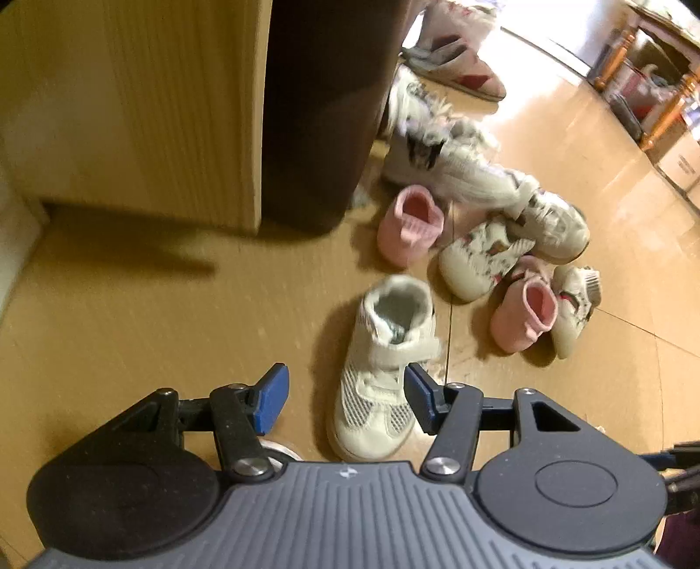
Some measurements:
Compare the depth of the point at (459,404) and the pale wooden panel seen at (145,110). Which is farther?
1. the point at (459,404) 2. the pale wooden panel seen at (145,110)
2
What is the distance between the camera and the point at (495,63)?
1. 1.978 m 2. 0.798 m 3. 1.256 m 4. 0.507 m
2
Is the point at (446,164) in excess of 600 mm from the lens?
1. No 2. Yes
1
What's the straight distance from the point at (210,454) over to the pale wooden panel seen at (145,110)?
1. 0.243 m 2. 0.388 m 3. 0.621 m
1
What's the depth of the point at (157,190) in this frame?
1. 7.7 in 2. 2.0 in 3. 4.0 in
1
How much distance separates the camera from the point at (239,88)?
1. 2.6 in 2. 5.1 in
2
